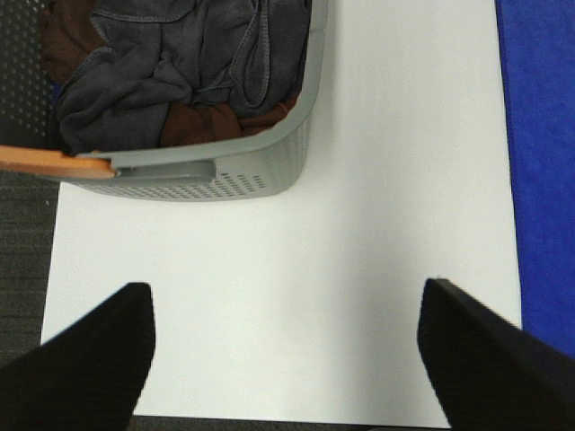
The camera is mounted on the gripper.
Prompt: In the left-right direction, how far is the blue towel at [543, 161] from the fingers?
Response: right by 9.6 inches

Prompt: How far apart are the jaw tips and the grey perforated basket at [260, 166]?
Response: 7.2 inches

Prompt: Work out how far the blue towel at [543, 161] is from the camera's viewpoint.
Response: 16.5 inches

